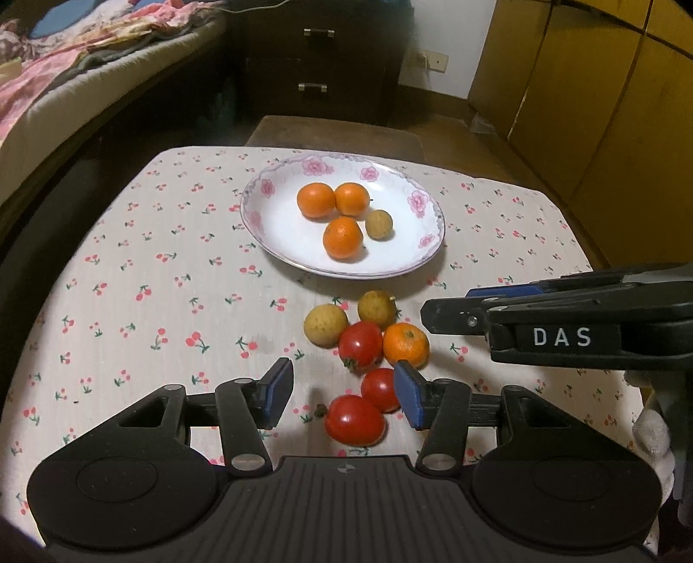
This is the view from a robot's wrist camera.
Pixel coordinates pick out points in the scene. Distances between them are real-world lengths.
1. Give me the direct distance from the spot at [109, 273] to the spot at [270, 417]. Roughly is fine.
Looks like 23 cm.
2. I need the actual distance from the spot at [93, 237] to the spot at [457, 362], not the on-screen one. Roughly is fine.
Estimated: 36 cm.
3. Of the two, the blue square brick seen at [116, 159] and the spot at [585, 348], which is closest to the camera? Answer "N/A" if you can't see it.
N/A
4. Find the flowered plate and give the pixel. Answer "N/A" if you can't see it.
[276, 225]
